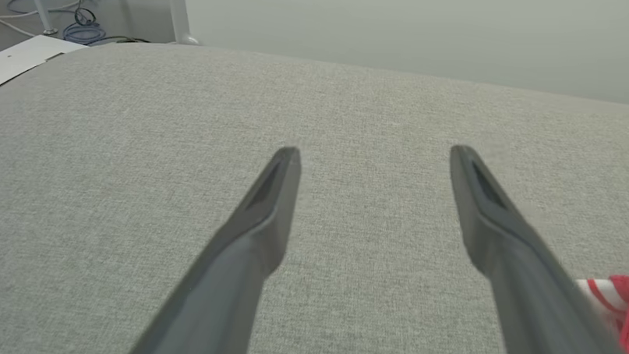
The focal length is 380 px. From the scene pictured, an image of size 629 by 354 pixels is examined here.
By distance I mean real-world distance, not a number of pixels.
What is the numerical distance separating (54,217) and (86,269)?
5.0 cm

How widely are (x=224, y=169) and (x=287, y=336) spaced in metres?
0.127

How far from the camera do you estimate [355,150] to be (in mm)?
300

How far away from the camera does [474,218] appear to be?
8.1 centimetres

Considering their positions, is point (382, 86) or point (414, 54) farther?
point (414, 54)

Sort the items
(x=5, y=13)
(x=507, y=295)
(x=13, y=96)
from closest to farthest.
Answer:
1. (x=507, y=295)
2. (x=13, y=96)
3. (x=5, y=13)

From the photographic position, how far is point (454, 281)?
223mm

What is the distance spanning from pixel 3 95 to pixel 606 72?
32.94 inches

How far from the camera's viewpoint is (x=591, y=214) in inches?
10.21

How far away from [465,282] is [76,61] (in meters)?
0.434

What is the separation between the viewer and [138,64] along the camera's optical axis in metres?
0.405

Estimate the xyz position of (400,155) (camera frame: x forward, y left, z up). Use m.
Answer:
(0.297, -0.068, 0.017)

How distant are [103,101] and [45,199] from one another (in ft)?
0.382

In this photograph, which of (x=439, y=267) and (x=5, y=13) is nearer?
(x=439, y=267)

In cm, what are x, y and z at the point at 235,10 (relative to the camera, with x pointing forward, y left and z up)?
(65.3, 13.8, 29.2)

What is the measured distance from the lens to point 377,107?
34.9cm

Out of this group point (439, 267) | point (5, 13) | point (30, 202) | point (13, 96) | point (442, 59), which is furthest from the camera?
point (5, 13)

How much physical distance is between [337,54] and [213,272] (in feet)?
2.127

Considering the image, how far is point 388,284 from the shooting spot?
0.221 m

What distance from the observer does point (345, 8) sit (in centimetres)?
60.8

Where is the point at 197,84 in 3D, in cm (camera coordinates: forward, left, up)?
(37.0, 11.1, 8.9)

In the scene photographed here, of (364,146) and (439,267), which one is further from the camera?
(364,146)

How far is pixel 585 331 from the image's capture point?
5.6 centimetres
